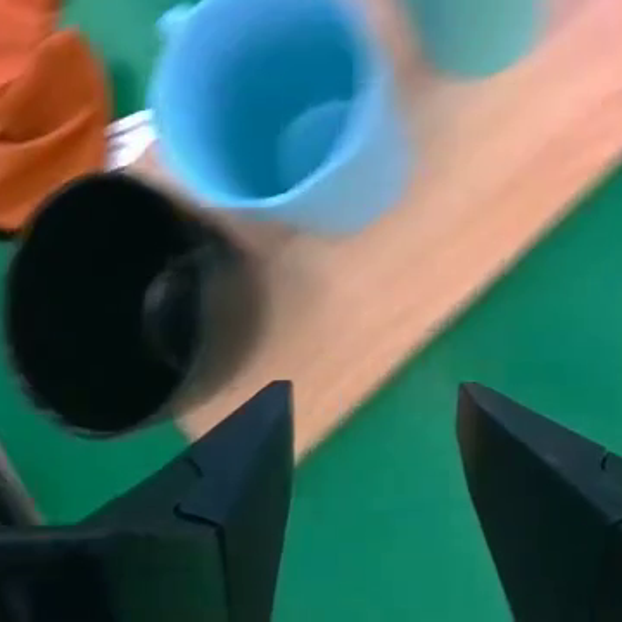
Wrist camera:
If the image is given a quarter turn clockwise, would the teal cup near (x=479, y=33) end up below or above the light blue mug near (x=272, y=95)?
=> Below
Switching this landscape shot to portrait by rotating it 90 degrees to the left, is the teal cup above or below the light blue mug near (x=272, y=95)?
=> Above
Once the picture is rotated 180 degrees, which would have the smaller top-origin y pixel value, the teal cup or the black mug near (x=128, y=285)?
=> The black mug
